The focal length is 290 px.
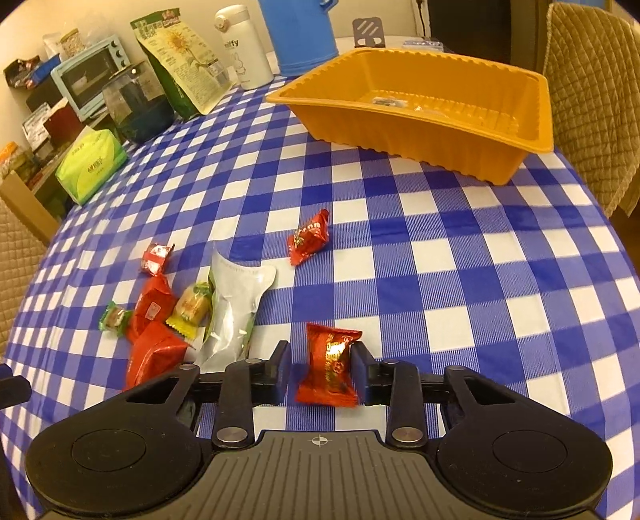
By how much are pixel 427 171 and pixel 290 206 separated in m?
0.129

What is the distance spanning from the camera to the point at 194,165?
35.3 cm

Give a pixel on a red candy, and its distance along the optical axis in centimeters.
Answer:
(329,366), 14.6 centimeters

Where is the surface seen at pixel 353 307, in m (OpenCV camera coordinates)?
(0.022, 0.019, 0.190)

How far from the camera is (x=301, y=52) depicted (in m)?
0.452

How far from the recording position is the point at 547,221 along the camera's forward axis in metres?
0.191

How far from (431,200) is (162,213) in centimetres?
28.6

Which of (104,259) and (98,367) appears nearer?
(98,367)

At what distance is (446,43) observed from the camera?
2.208 feet

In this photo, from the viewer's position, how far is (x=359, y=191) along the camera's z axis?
250 mm

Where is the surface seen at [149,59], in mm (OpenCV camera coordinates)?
(-307, -395, 368)

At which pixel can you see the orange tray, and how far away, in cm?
(400,132), 23.4 cm

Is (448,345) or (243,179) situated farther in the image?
(243,179)

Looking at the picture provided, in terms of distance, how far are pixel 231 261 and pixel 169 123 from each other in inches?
18.26

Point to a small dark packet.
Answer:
(390,101)

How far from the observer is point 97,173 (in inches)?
16.31

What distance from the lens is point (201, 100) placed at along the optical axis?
468 millimetres

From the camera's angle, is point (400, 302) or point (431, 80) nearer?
point (400, 302)

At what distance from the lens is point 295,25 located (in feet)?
1.333

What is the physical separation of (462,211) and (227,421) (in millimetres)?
221
